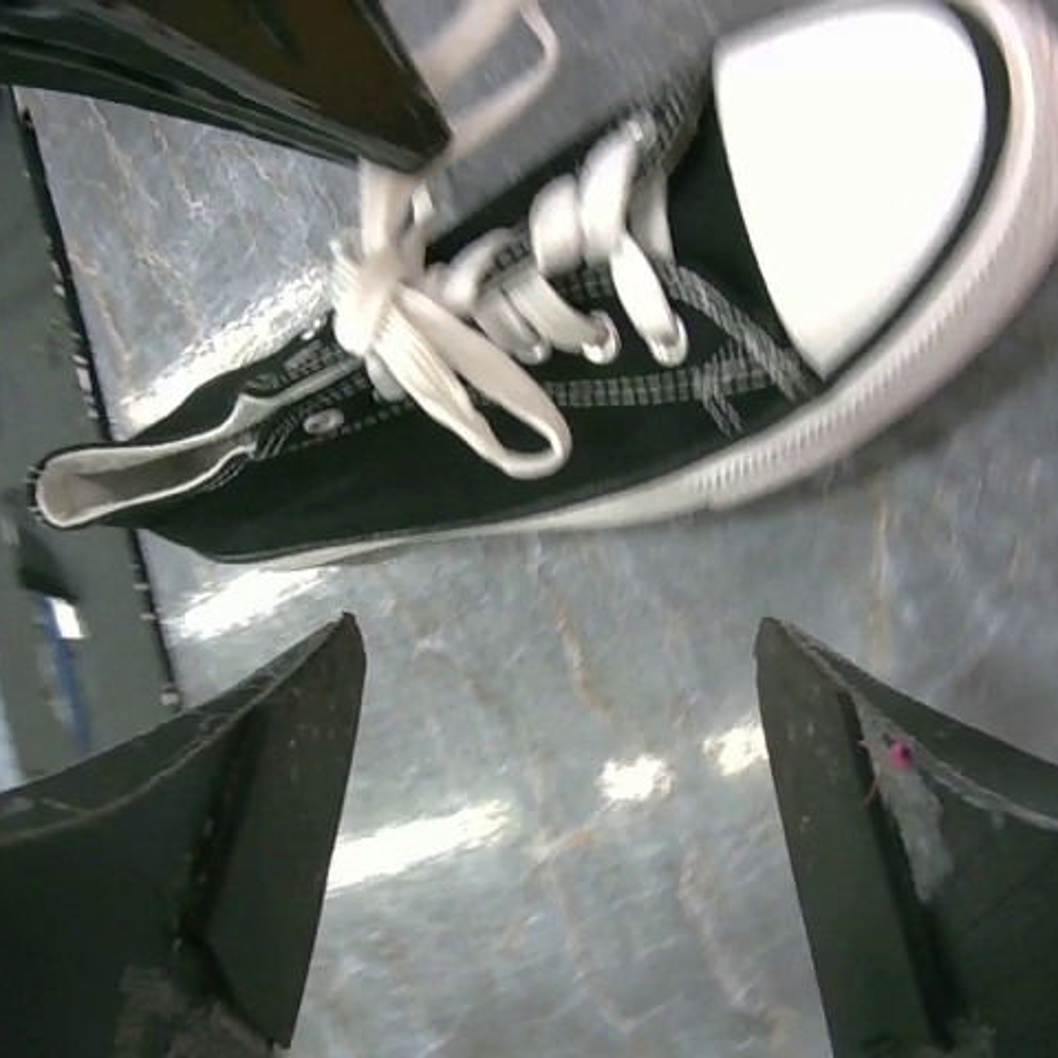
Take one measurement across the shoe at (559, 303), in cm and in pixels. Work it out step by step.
Actual span: about 8.0 cm
Edges: (518, 186), (637, 521)
Apparent span = sqrt((637 - 518)^2 + (521 - 186)^2) = 356 px
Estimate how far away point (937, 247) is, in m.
0.150
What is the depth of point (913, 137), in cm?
14.8
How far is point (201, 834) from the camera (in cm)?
8.6
